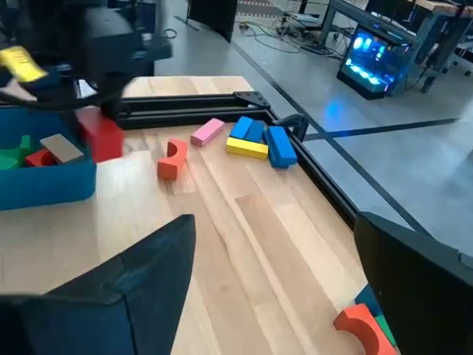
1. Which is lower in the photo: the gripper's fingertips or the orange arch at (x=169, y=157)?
The gripper's fingertips
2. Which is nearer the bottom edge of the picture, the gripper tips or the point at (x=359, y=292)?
The point at (x=359, y=292)
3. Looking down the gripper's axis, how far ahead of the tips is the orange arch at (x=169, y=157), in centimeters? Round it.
Approx. 34 cm
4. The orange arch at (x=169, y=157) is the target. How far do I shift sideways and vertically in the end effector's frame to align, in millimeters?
Left by 114 mm, then down by 82 mm
